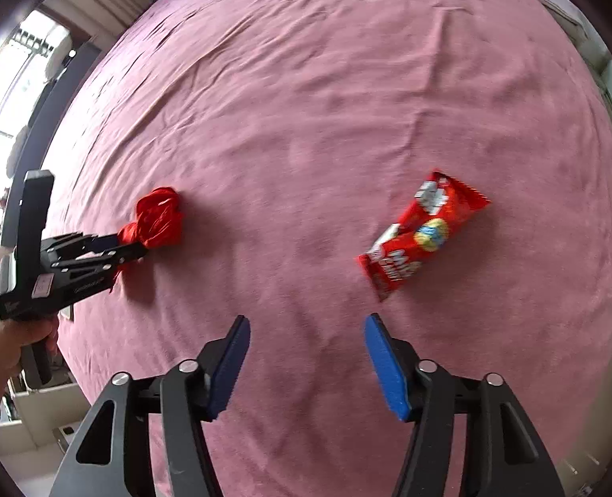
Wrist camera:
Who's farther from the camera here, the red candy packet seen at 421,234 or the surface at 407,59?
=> The surface at 407,59.
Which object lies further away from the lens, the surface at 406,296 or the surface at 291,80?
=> The surface at 291,80.
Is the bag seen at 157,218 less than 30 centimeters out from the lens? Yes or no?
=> Yes.
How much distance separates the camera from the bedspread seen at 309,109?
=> 21.0 centimeters.
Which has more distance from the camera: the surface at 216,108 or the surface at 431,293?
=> The surface at 216,108.
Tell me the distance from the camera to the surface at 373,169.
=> 18.4 centimeters.
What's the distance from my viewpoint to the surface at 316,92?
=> 21.1 centimeters.
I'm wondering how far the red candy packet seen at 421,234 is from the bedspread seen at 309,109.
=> 15.9 centimeters.
